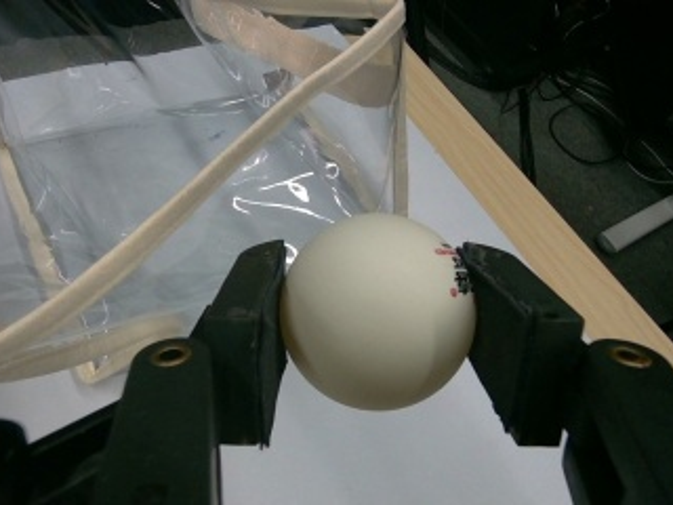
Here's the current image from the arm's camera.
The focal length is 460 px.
From the camera, how far is the spot at pixel [644, 339] (millimeters)?
around 413 millimeters
Tell me: the white ball or the spot at pixel [465, 114], which is nearer the camera? It may not be in the frame, in which case answer "NOT_FOUND".
the white ball
Depth difference? the spot at pixel [503, 102] vs. the spot at pixel [400, 133]. Give it in millimeters.
around 1306 millimeters
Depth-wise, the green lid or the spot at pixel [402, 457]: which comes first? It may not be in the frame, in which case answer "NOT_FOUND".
NOT_FOUND
